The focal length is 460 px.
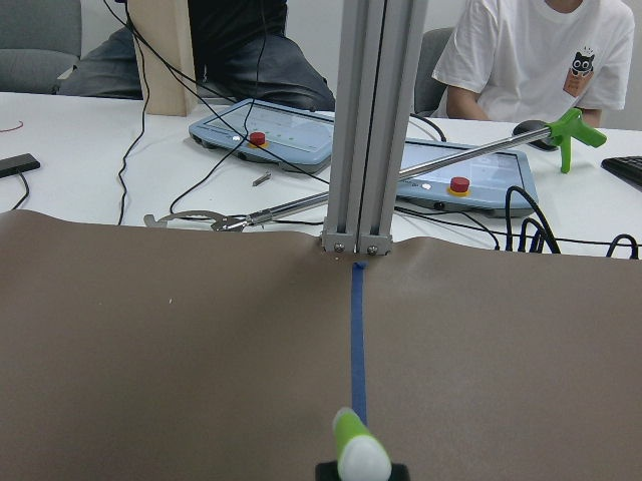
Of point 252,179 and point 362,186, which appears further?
point 252,179

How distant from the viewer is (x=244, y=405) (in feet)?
1.042

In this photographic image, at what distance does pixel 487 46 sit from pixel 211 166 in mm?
808

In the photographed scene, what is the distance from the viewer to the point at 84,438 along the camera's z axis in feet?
0.955

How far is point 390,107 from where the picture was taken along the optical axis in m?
0.380

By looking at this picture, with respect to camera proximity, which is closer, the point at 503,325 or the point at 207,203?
the point at 503,325

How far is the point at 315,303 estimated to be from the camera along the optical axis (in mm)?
406

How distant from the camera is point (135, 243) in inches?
18.28

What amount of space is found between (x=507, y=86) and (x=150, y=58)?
0.910 meters

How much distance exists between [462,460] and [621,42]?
131.8 centimetres

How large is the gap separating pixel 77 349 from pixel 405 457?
250 mm

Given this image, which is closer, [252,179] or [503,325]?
[503,325]

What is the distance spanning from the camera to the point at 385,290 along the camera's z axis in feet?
1.389

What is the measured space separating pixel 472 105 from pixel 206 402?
1.183 m

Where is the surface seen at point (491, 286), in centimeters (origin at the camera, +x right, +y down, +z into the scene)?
(16.0, 4.4, 43.6)

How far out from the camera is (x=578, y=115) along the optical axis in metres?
0.847

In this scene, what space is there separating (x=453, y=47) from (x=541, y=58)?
22.7 cm

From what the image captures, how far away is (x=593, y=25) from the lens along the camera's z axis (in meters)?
1.167

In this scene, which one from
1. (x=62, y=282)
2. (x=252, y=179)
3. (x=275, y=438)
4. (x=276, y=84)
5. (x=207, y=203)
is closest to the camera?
(x=275, y=438)

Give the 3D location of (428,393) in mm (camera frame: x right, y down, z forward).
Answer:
(77, 111, 333)

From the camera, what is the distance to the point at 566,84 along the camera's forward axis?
4.122 ft

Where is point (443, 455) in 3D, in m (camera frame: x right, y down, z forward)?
(0.078, 0.138, 0.294)

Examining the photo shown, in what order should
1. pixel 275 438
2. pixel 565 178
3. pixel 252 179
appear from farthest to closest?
pixel 565 178
pixel 252 179
pixel 275 438
